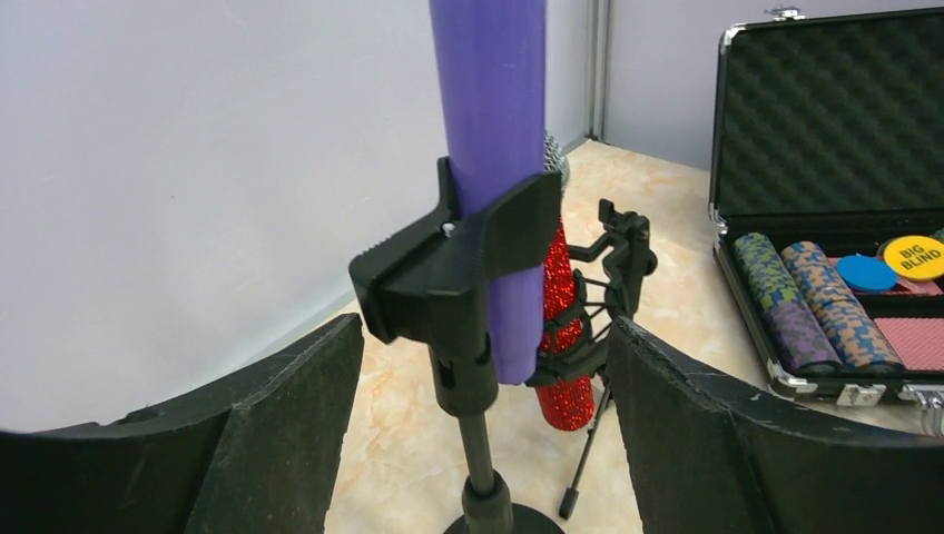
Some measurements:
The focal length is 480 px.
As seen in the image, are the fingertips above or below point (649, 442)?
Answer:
Above.
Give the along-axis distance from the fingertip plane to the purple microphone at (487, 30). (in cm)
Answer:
5.4
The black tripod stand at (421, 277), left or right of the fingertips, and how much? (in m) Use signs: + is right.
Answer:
-0.016
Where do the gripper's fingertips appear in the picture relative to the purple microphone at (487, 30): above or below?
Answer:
Below.
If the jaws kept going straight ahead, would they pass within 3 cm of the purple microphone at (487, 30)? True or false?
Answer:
False.
